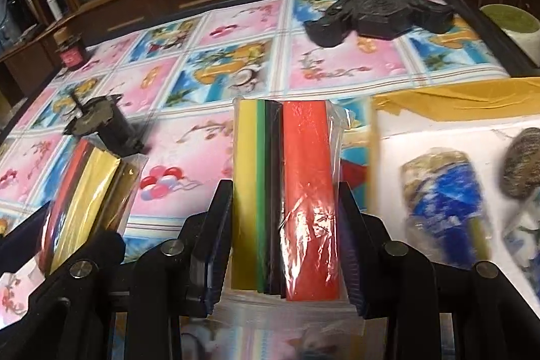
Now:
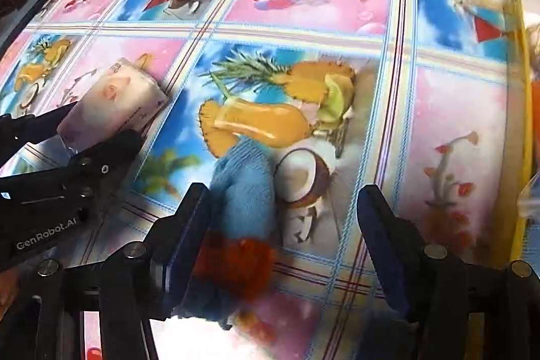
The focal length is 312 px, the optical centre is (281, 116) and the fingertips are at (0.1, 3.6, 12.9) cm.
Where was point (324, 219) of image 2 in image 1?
out of view
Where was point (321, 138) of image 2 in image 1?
[198, 324]
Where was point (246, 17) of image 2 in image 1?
[134, 209]
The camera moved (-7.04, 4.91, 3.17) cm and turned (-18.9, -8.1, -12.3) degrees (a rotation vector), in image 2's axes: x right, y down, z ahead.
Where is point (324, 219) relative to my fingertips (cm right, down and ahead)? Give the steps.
Same point in image 1: out of view, so can't triangulate
Depth by eye: about 14.6 cm
Right of the camera: about 2.1 cm
Down from the camera: about 5.1 cm
Offset = (right, down, depth) - fingertips = (2.1, 5.1, 14.6) - (0.1, 3.6, 12.9) = (2.0, 1.5, 1.7) cm
Between the fingers? maybe
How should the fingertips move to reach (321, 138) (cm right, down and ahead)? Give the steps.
Same point in image 1: (198, 324)
Lens distortion: too large to triangulate
Depth by eye: about 17.0 cm
Right of the camera = (x - centre x) * depth / focal length = (321 - 281) * 17.0 / 312 = 2.2 cm
Down from the camera = (y - centre y) * depth / focal length = (138 - 116) * 17.0 / 312 = 1.2 cm
Offset = (right, down, depth) - fingertips = (2.2, 1.2, 17.0) - (0.1, 3.6, 12.9) = (2.1, -2.4, 4.1) cm
Between the fingers? no
